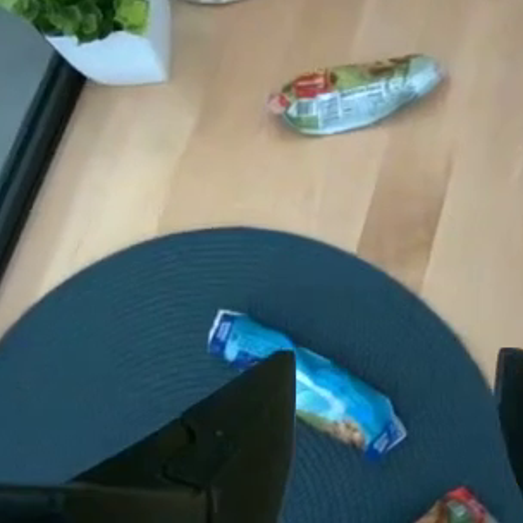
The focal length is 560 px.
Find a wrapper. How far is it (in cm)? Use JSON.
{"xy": [344, 408], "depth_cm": 31.9}
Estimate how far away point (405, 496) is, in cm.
33.0
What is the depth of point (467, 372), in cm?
34.4
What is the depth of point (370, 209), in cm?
38.0
